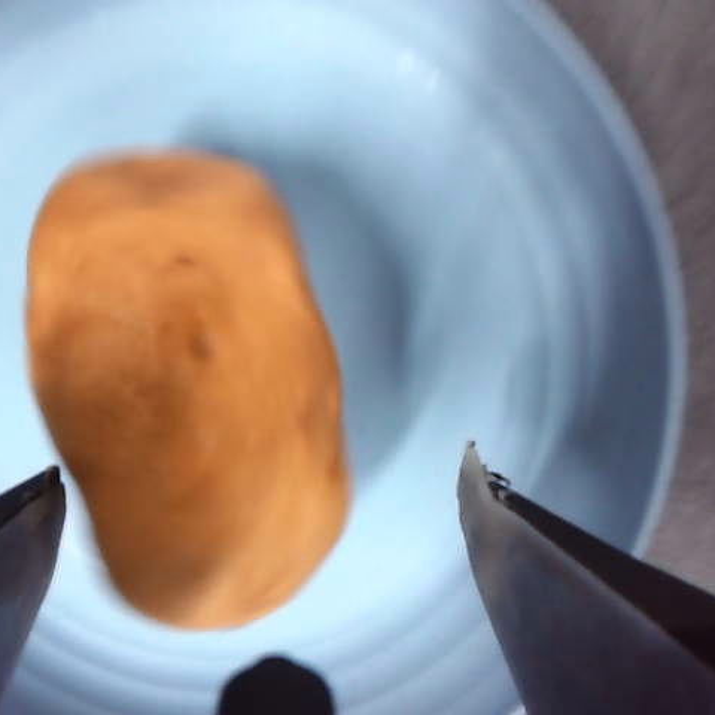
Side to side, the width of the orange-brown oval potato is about 5.2 cm.
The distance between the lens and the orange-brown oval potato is 11.1 cm.
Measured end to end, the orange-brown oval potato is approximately 8.7 cm.
